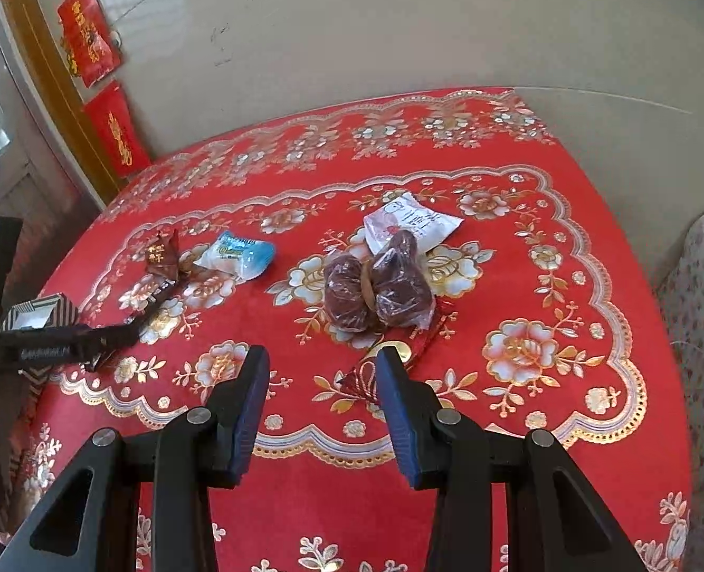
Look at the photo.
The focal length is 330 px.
- the red-gold sachet at <426, 340> depth (from camera) (m): 0.194
- range to the surface at <473, 294> (m): 0.212
- measured depth of the surface at <580, 172> (m): 0.270
- depth of the surface at <479, 166> (m): 0.310
- range to the surface at <464, 277> (m): 0.223
- farther from viewpoint the surface at <460, 157> vs the surface at <445, 426>: surface at <460, 157>
